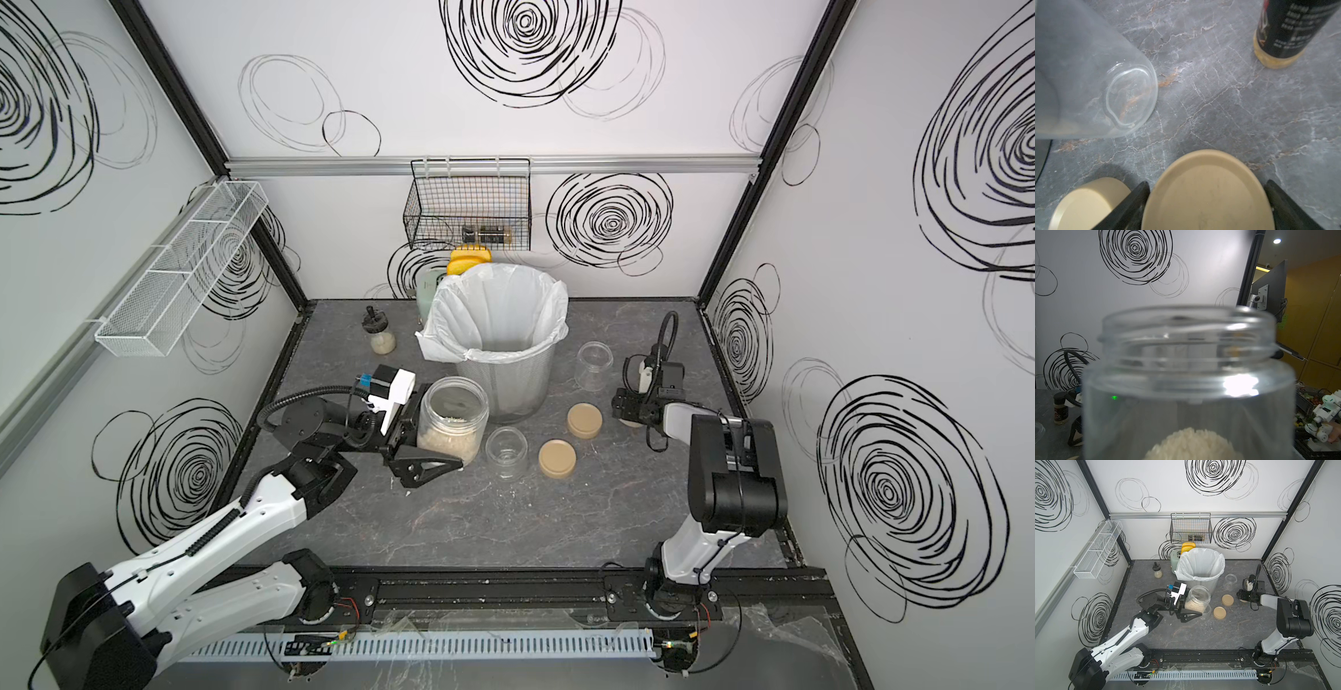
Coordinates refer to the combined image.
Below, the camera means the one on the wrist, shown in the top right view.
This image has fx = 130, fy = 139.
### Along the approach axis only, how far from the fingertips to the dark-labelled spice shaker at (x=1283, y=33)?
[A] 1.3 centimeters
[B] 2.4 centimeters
B

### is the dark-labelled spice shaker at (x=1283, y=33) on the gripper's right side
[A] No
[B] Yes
B

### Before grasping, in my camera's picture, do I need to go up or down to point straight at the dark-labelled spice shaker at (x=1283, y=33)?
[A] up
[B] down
A

